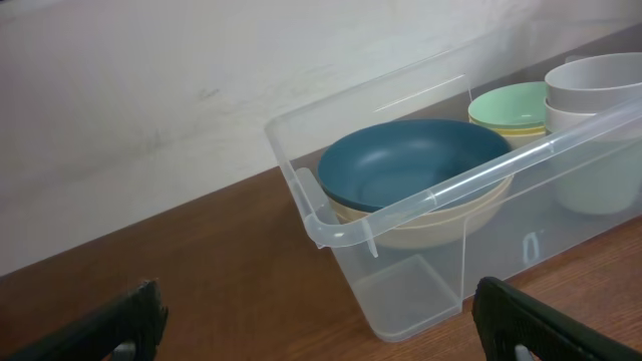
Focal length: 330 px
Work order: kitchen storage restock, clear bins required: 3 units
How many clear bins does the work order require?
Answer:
3 units
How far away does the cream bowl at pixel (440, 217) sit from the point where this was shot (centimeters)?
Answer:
19.9 cm.
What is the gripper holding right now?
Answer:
Nothing
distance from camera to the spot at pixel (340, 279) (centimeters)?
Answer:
33.5 cm.
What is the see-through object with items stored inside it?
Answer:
A clear plastic bin
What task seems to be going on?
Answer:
The robot seems to be putting dishes into a clear bin or taking them out.
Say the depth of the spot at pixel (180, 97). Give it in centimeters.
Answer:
54.3 cm.
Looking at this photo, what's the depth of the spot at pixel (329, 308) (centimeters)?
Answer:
30.9 cm.
